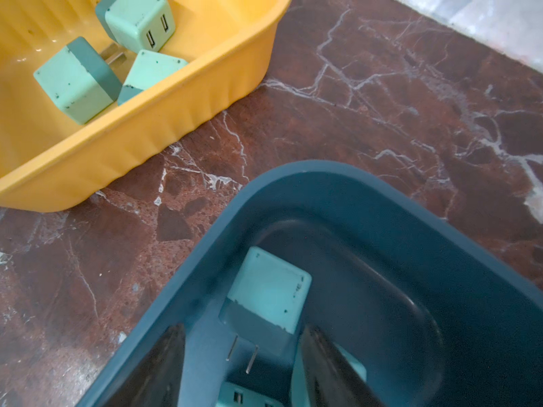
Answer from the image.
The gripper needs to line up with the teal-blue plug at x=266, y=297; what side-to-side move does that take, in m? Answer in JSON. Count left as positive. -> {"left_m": -0.013}
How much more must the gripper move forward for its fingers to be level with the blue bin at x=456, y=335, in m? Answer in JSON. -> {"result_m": 0.025}
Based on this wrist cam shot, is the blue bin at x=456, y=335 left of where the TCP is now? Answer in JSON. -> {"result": false}
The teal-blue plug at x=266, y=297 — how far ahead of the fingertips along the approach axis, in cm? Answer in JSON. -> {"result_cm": 3.1}
